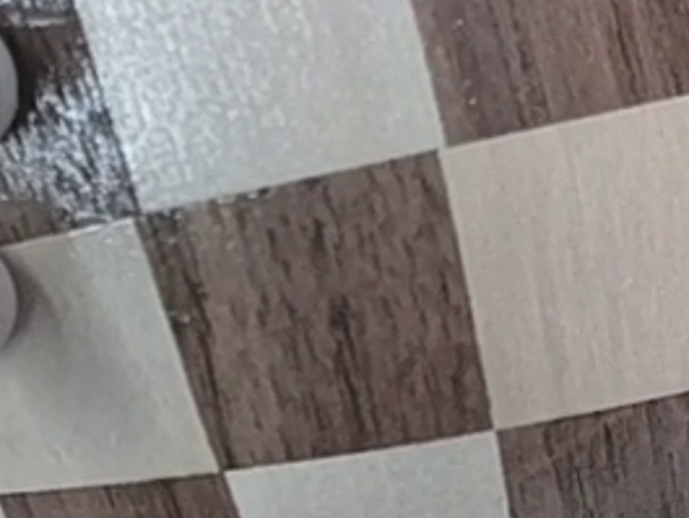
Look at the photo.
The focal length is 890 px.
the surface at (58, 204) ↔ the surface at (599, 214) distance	5.3 centimeters
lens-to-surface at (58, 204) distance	8.5 centimeters
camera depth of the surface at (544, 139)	8.0 centimeters
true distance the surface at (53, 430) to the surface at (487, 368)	4.8 centimeters
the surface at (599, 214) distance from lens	8.2 centimeters
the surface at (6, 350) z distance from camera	9.2 centimeters
